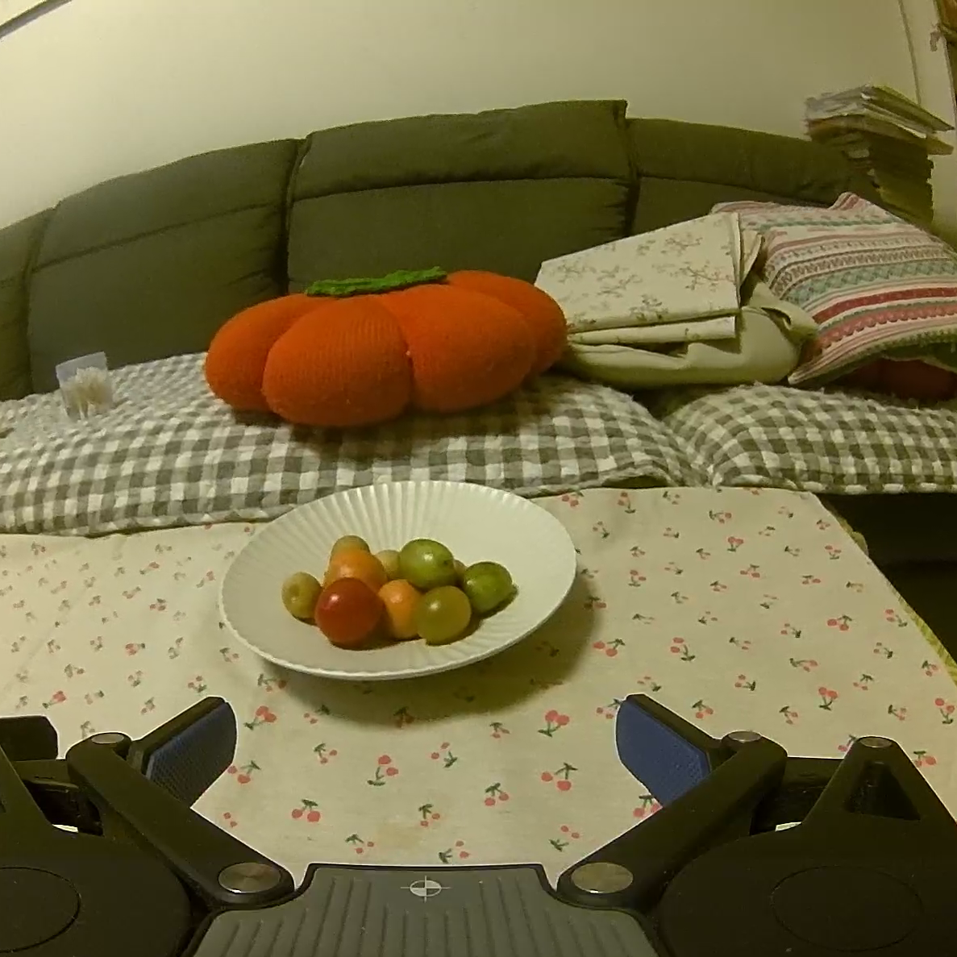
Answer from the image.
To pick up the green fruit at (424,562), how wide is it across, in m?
0.030 m
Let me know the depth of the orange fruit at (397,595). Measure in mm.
334 mm
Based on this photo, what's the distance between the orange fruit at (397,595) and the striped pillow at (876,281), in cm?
62.9 cm
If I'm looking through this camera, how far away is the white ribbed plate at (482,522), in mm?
412 mm
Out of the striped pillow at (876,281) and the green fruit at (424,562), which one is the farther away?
the striped pillow
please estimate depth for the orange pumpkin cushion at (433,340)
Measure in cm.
46.8 cm
